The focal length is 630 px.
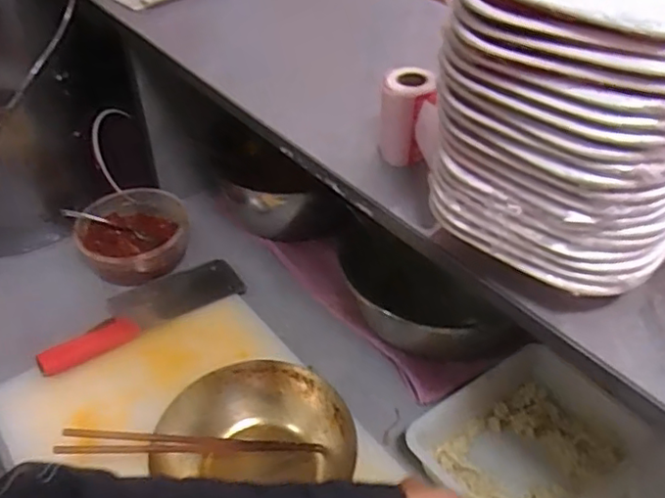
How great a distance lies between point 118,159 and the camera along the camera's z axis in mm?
992

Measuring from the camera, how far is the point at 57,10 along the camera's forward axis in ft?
3.004

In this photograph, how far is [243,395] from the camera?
744 millimetres

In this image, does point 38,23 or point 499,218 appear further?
point 38,23

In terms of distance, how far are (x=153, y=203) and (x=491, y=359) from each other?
56.2cm

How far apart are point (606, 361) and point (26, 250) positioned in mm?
803

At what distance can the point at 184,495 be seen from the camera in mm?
431

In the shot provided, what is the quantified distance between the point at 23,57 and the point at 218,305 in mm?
529

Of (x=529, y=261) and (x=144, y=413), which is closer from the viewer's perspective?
(x=529, y=261)

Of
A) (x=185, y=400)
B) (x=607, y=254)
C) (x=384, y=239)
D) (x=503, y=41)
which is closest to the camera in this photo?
(x=503, y=41)

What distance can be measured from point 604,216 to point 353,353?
0.515m

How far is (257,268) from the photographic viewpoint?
0.970 metres

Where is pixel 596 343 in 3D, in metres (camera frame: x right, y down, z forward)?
(0.189, 0.068, 0.461)

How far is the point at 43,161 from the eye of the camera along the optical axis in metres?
0.924

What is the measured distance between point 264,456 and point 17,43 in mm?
761

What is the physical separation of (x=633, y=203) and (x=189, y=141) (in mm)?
754

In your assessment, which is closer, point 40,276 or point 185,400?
point 185,400

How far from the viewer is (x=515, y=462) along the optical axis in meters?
0.743

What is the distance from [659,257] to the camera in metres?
0.447

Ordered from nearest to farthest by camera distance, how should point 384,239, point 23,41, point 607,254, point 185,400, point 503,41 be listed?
1. point 503,41
2. point 607,254
3. point 185,400
4. point 384,239
5. point 23,41

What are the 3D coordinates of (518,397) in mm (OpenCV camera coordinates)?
(228, 183, 786)

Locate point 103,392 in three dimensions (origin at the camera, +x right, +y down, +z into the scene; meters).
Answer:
(-0.286, 0.179, 0.774)

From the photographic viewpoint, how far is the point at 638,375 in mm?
442
